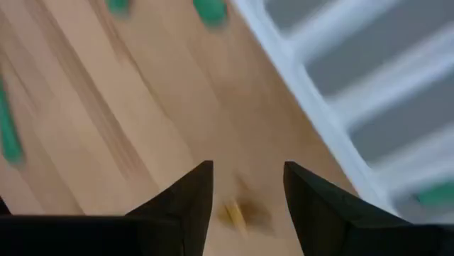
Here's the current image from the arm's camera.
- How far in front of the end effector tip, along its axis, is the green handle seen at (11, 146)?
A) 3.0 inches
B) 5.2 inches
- B
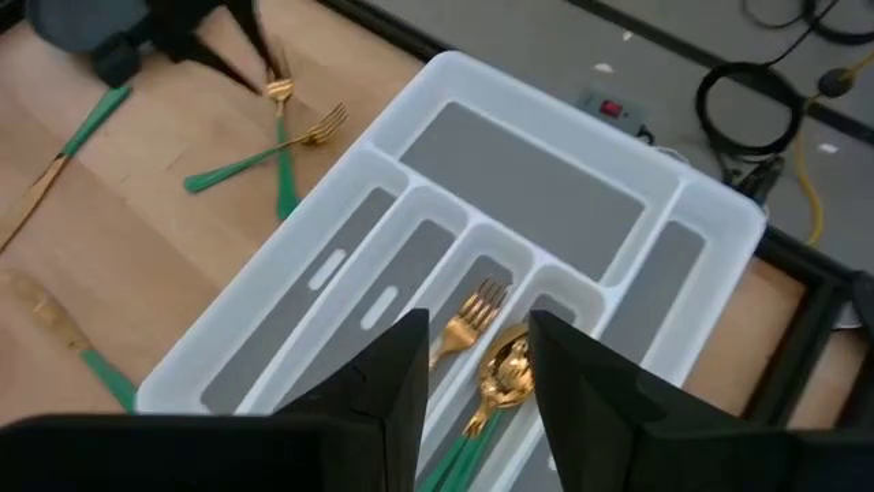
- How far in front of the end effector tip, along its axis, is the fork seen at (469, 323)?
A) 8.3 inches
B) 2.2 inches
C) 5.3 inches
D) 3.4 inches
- A
